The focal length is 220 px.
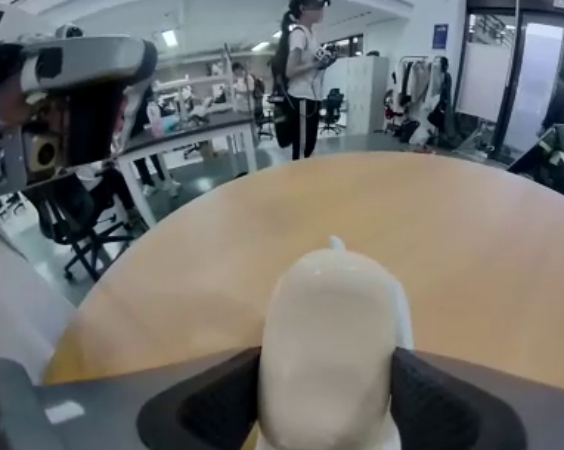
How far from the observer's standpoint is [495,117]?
201.9 cm

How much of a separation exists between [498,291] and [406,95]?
3.737 metres

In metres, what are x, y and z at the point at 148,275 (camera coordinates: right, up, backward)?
(-0.171, -0.060, -0.268)

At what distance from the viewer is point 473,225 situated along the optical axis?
0.806ft

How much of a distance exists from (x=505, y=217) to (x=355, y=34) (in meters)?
5.646

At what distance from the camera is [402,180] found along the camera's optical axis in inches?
15.07

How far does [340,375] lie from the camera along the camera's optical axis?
7.9 centimetres

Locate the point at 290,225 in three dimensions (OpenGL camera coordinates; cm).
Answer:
(1.1, 0.0, -30.8)

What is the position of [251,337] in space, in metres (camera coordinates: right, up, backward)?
(-0.029, -0.095, -0.180)

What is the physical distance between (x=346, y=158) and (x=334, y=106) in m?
4.809

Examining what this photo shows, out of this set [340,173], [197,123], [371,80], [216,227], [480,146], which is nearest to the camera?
[216,227]

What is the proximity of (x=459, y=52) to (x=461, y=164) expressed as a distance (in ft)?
11.598

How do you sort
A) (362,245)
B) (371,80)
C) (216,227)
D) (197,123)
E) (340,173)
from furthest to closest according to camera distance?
(371,80) > (197,123) > (340,173) > (216,227) > (362,245)

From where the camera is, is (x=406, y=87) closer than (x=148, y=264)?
No

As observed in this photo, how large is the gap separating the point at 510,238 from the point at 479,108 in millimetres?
3584

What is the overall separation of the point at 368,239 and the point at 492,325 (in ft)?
0.542

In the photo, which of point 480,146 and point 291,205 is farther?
point 480,146

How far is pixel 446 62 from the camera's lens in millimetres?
2318

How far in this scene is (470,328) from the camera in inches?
5.37

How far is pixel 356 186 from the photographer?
380mm

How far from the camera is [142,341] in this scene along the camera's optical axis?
190 millimetres

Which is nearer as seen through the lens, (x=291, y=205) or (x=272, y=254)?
(x=272, y=254)

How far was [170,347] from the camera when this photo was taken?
0.596ft
